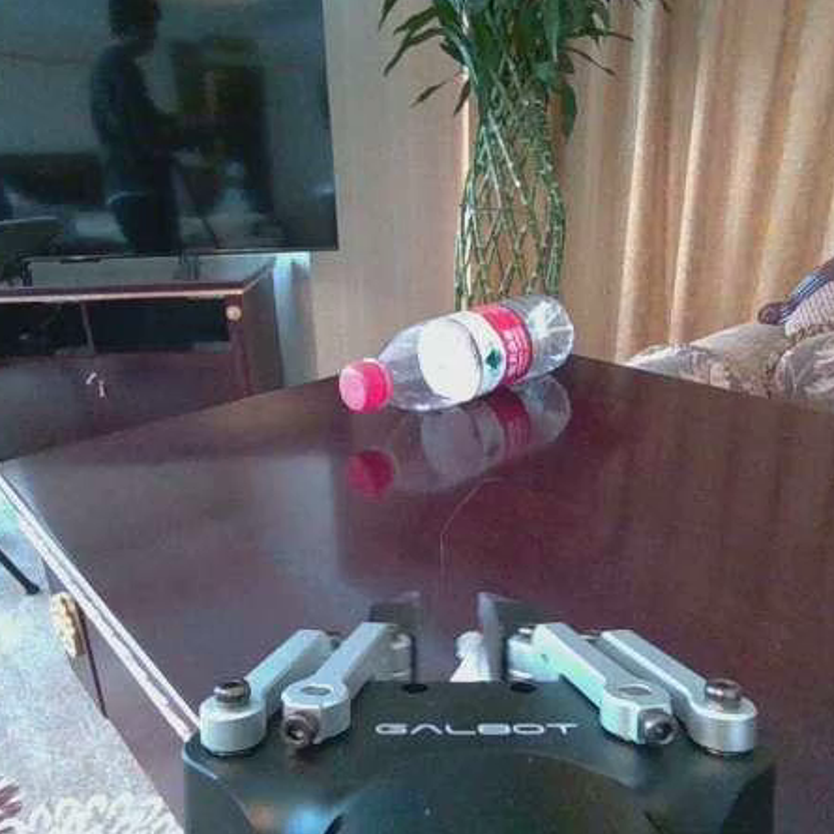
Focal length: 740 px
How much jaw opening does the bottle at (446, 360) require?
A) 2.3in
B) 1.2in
A)

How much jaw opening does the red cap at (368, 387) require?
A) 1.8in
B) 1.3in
B)

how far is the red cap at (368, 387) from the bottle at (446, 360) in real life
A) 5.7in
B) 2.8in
B)

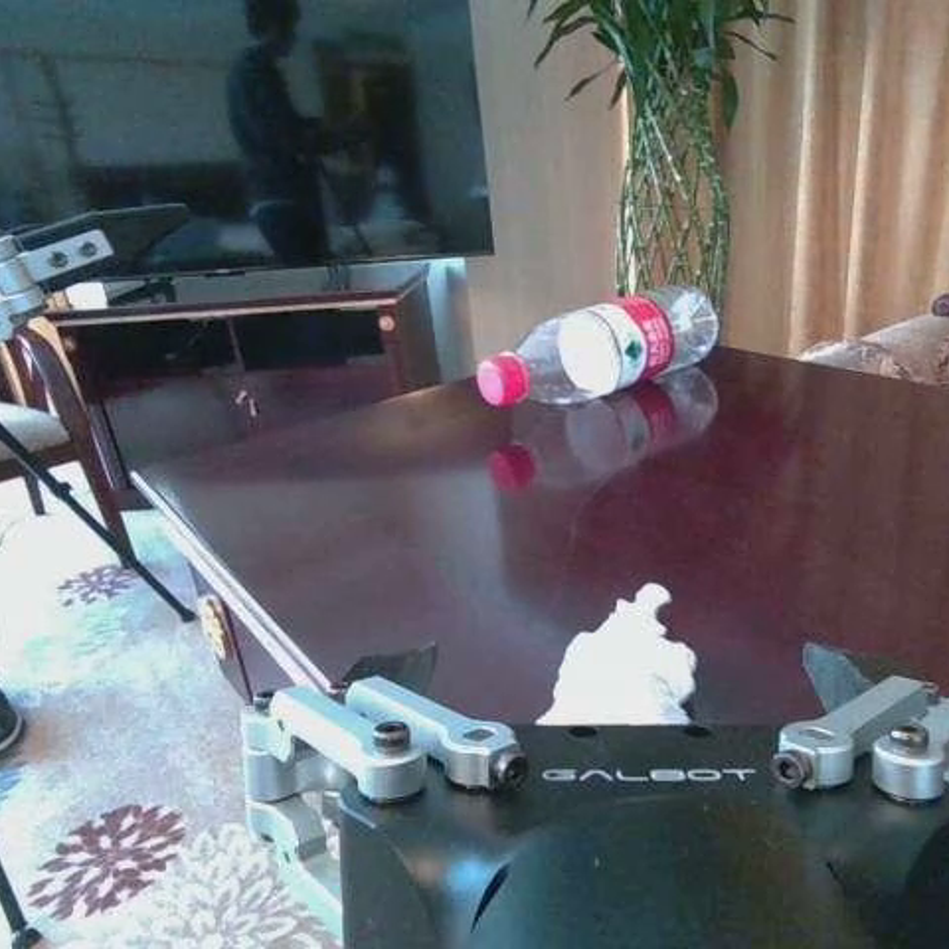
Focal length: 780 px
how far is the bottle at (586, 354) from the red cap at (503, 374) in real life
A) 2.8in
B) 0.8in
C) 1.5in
A)

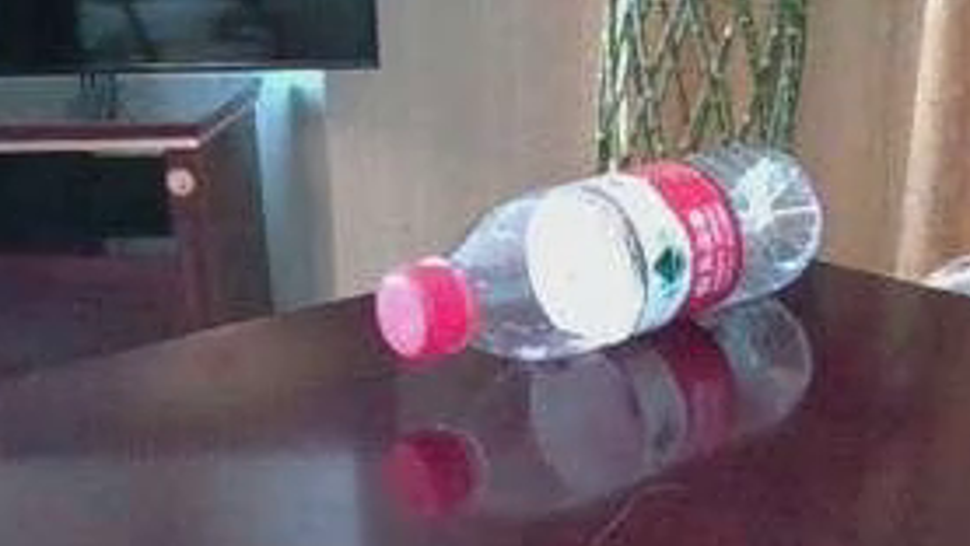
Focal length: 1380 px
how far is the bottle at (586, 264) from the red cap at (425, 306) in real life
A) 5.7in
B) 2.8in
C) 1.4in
B)

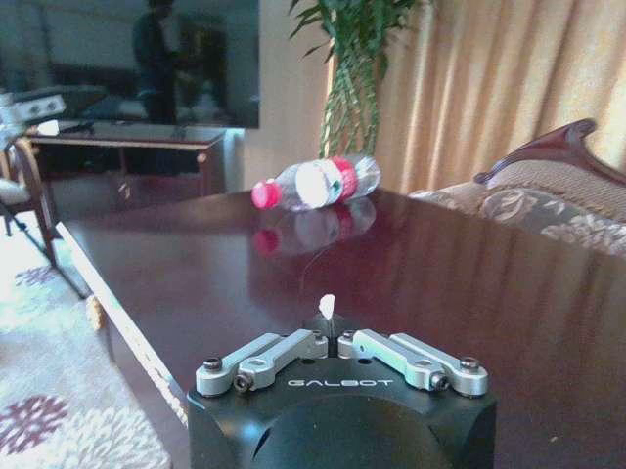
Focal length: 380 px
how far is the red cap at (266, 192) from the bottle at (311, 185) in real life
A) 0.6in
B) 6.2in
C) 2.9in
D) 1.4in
C)

